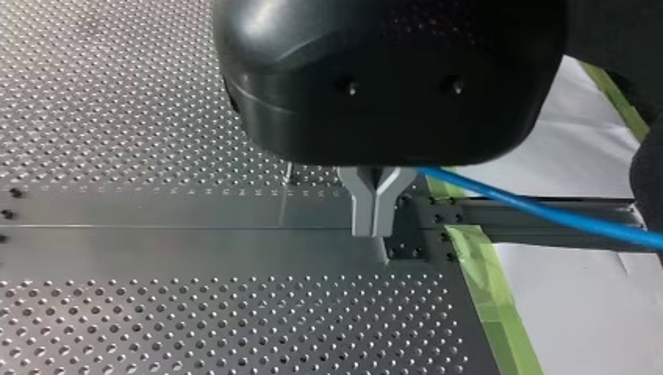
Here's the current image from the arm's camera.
Roughly how far is the point at column 71, row 57 from the point at column 8, row 294 in the actual scene? Tell me briefly.
Answer: About 38 centimeters.
Roughly how far is the point at column 236, row 136 from the point at column 279, row 310 in the actual scene? Tell me briefly.
Answer: About 26 centimeters.
Roughly how far is the point at column 537, row 286 from the point at column 236, row 185 in the actual scene? Tell me briefly.
Answer: About 39 centimeters.
